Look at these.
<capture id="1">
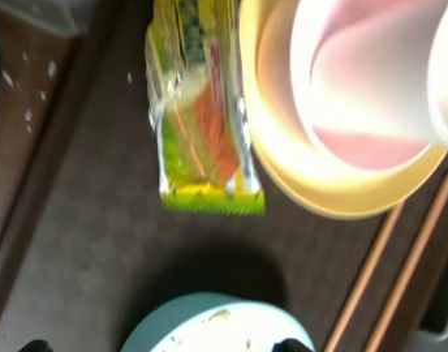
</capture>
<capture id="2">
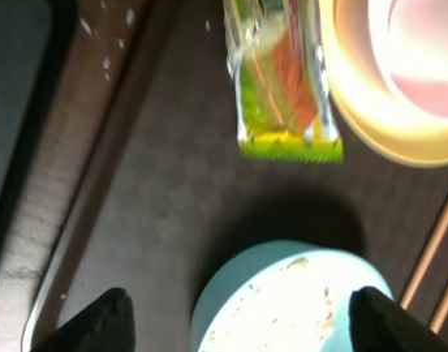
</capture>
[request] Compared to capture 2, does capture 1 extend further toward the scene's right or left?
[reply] right
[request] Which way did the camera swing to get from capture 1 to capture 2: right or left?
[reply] left
